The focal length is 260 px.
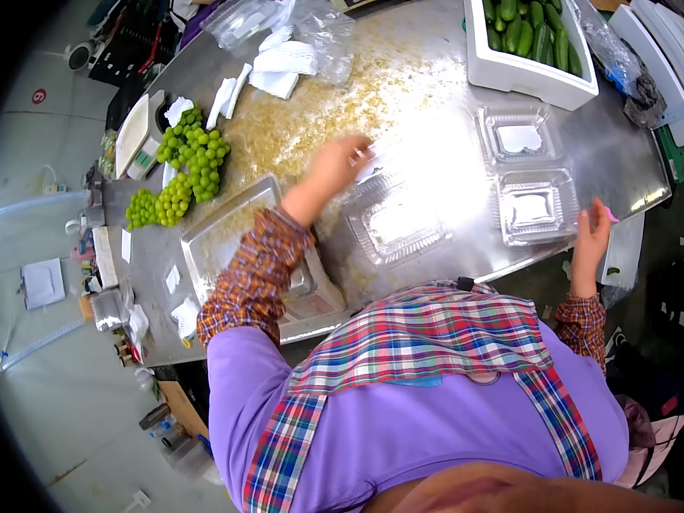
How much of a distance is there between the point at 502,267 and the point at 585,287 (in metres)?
0.20

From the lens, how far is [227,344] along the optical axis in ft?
0.87

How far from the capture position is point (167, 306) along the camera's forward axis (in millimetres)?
809

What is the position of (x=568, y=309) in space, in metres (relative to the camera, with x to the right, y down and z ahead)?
(0.365, 0.088, 0.301)

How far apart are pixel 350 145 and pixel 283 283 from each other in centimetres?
22.1

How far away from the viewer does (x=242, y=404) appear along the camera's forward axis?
0.634 feet

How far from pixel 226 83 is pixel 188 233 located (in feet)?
1.35

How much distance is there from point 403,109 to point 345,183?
0.26 metres

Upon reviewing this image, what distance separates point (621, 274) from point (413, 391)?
4.008ft

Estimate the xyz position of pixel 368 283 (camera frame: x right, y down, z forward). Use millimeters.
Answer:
(56, 58, 553)

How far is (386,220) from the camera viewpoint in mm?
525

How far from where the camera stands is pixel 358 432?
16.6cm

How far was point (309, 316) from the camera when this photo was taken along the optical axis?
0.58 m

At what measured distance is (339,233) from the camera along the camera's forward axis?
0.56 meters

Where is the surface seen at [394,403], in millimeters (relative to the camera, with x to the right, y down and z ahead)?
(39, 118, 183)

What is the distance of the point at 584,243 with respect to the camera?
27.6cm

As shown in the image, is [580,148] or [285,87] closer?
[580,148]

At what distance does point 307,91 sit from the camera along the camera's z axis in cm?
53.8

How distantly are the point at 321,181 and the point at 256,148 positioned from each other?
354 mm
